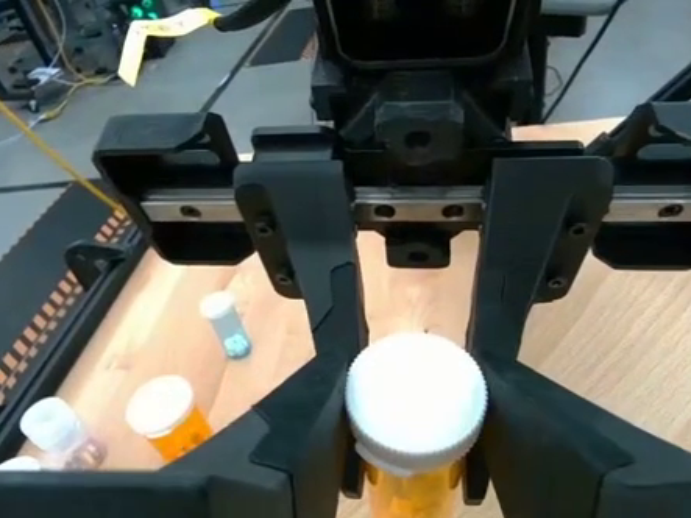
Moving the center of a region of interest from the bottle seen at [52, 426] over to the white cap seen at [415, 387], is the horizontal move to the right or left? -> Right
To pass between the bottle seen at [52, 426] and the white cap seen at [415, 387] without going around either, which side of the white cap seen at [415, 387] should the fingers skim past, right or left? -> Left
